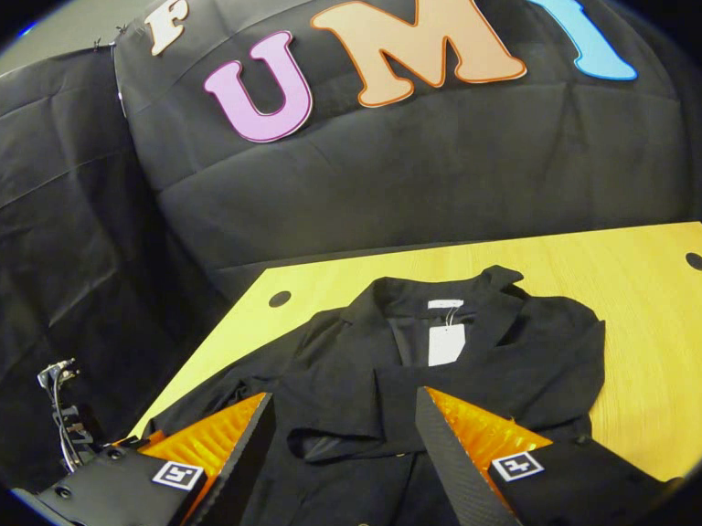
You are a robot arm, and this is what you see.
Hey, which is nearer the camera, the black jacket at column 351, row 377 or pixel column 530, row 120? black jacket at column 351, row 377
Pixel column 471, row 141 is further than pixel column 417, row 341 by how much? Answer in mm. 142
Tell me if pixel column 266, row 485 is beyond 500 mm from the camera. No.
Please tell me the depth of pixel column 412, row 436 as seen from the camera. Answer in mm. 238
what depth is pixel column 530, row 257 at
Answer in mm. 458
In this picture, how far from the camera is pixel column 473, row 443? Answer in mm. 80
